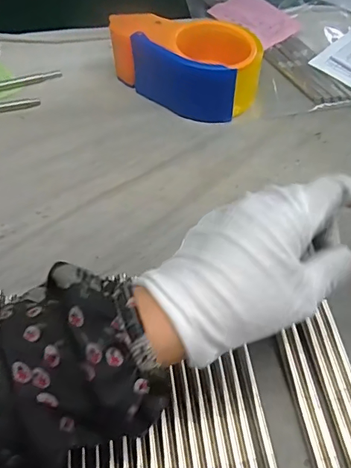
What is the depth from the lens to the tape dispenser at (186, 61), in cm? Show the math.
Edges: (113, 60), (260, 74)
Physical size parallel to the image plane ≈ 14.1 cm
Size in the image = √((260 − 113)² + (74 − 60)²) = 148 px
Focal length ≈ 450 px
Depth = focal length × physical size / size in the image = 450 × 14.1 / 148 = 42.9 cm
